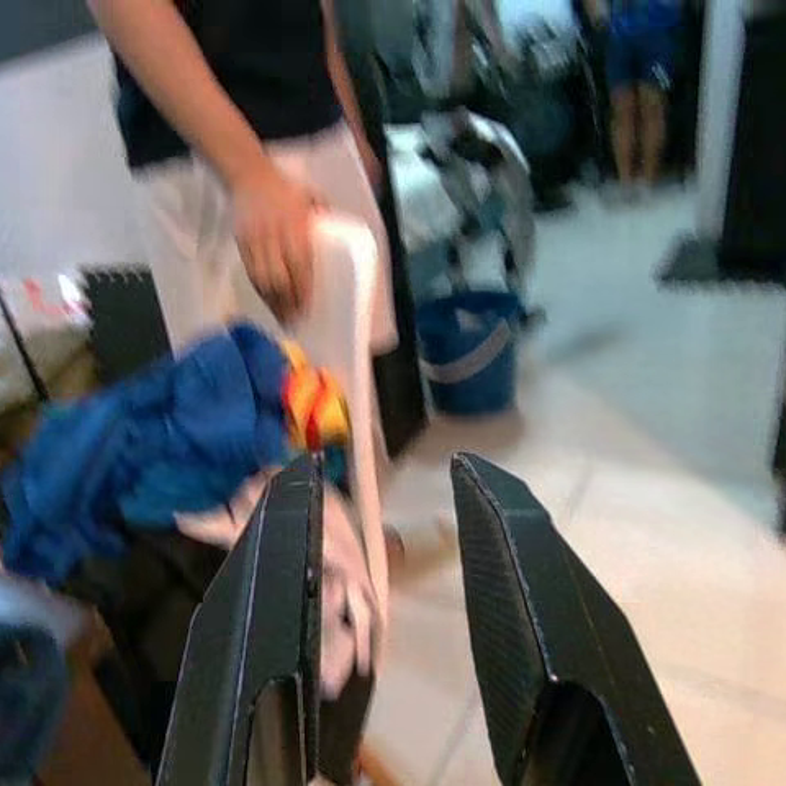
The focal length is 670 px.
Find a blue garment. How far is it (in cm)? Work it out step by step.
Position in the image: (161, 446)
Edges: (12, 515), (281, 391)
Size in the image = sqrt((281 - 12)^2 + (515 - 391)^2) = 296 px
True size: about 22.5 cm
Distance from the camera = focal length * true size / size in the image = 670 * 22.5 / 296 = 50.9 cm
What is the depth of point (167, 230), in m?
0.85
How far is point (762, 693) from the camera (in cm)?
93.0
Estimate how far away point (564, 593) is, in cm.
7.6
